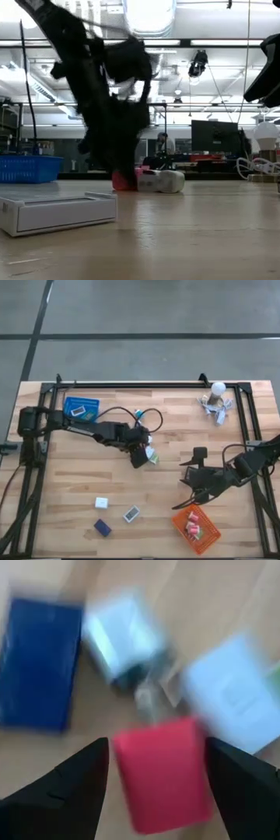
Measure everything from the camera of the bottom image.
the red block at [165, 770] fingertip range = 0.8 in.
